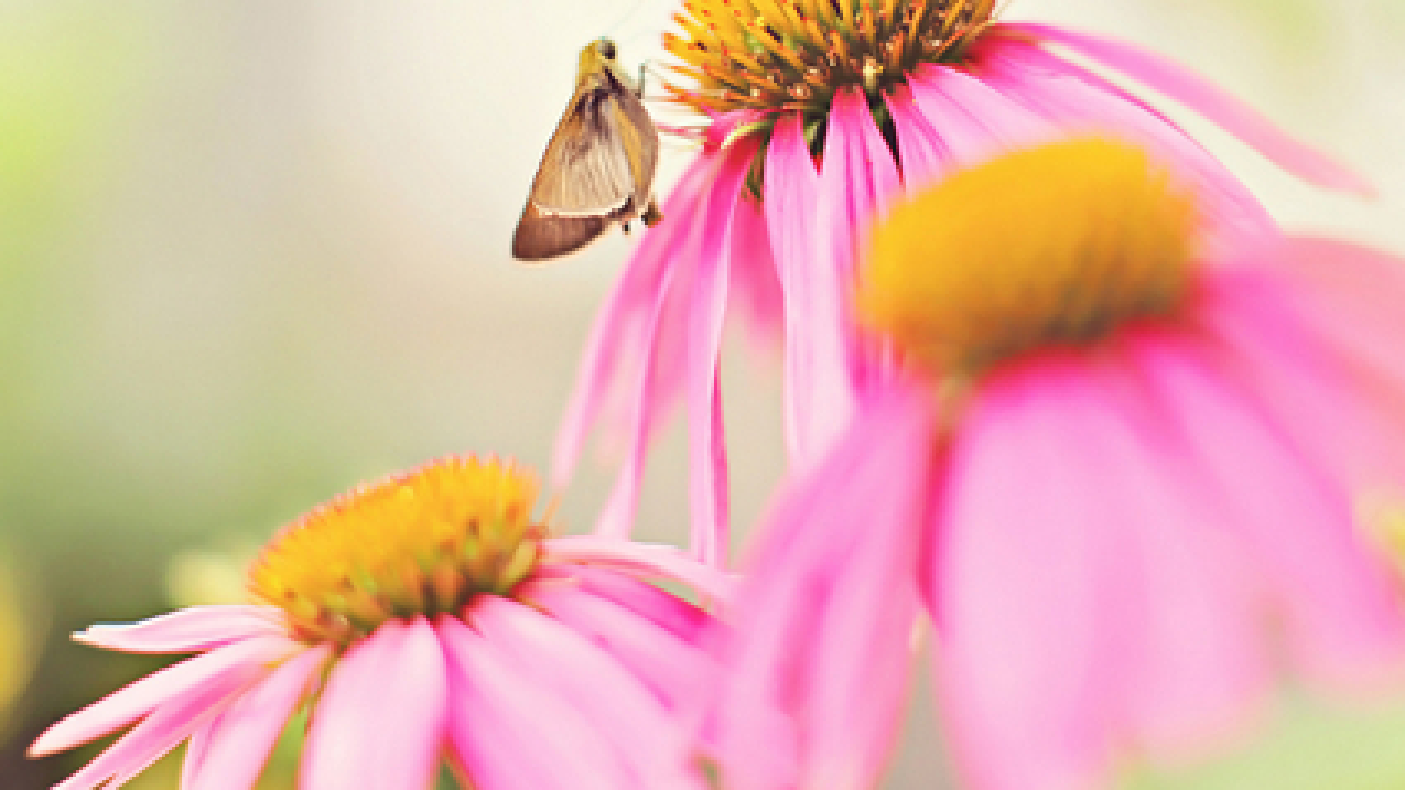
**How far from the camera would you say the moth is? Answer in centimetres. A rough figure will do. Digits only.**
17

**Guess how far the spiky flower disc at (834, 11) is from the lens. Answer in centimetres. A rough figure will do. Digits only.**
16

**If I'm looking through this camera, how far away is the pink petal at (712, 355)? Answer in centimetres. A rough figure will do. Digits only.**
14

**I'm trying to figure out how much farther back the spot at pixel (606, 87) is than the spot at pixel (963, 365). Any idea? Answer in centimetres. A rough figure will do. Digits only.**
7

**The spot at pixel (1109, 556) is how far from the camera? Answer in centimetres. A rough figure will do. Digits only.**
9

